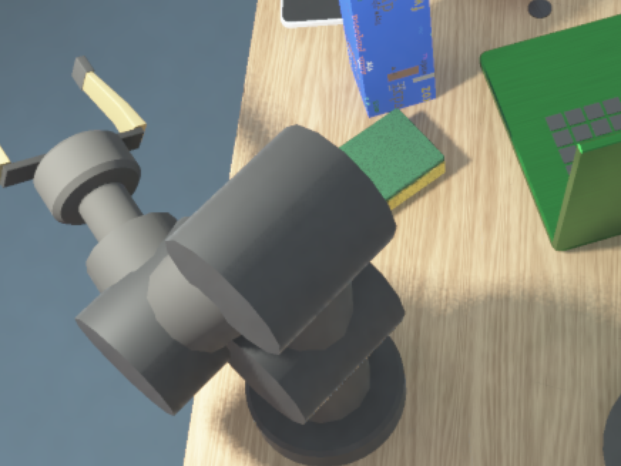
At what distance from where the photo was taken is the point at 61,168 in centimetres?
95.3

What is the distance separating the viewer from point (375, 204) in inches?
30.77

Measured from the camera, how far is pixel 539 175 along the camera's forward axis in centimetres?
112.2

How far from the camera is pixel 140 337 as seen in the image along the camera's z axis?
2.886 feet

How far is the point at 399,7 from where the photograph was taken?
106.3 centimetres

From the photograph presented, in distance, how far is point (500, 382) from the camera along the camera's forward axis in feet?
3.419

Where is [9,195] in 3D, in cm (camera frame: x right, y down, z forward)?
(-48.6, -5.9, 202.4)

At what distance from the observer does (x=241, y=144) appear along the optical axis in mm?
1196

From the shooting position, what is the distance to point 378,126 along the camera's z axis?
1.154 metres

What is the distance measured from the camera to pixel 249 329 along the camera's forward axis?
2.640 feet

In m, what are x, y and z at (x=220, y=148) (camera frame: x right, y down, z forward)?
(-0.146, -0.137, 2.015)

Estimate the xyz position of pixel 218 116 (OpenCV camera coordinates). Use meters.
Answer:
(-0.151, -0.193, 2.047)
